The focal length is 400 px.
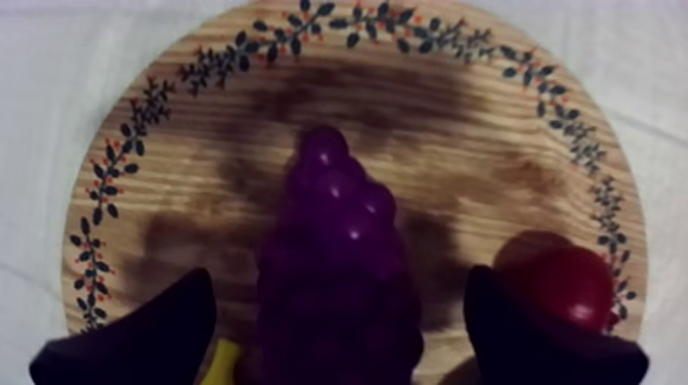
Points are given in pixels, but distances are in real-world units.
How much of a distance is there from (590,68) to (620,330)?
0.465ft

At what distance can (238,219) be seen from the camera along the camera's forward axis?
6.76 inches

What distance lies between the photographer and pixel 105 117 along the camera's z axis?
0.533ft

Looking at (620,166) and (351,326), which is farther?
(620,166)

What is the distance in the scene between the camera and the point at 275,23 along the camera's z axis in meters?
0.164

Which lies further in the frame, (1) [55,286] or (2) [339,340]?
(1) [55,286]

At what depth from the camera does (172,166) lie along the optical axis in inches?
6.58

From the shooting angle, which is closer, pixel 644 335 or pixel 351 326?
pixel 351 326

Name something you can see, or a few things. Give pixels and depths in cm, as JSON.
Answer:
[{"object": "small red fruit", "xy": [563, 283], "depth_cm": 13.8}, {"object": "round wooden board", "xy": [338, 91], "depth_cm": 17.0}]

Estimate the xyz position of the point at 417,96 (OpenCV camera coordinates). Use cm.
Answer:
(2.7, -4.3, 17.0)

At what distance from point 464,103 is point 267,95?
0.087 metres

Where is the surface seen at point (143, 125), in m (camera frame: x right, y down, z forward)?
(-0.098, -0.032, 0.164)

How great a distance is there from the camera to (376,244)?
0.131 meters

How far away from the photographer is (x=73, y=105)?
0.169 m

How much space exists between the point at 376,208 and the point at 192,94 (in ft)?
0.324

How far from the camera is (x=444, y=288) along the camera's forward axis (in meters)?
0.174

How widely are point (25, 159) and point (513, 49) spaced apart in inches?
10.39

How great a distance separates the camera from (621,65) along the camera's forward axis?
181 mm
